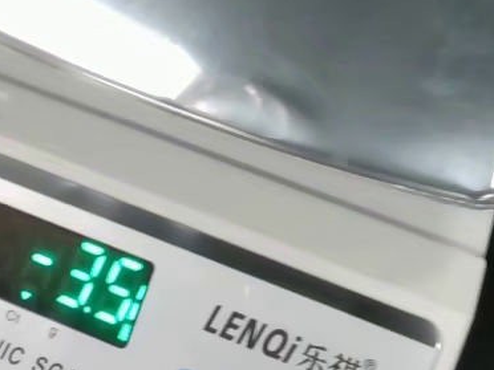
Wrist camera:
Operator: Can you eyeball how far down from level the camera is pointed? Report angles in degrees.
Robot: 65
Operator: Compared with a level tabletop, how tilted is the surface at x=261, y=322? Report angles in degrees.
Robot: 24
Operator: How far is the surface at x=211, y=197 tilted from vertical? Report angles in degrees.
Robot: 89
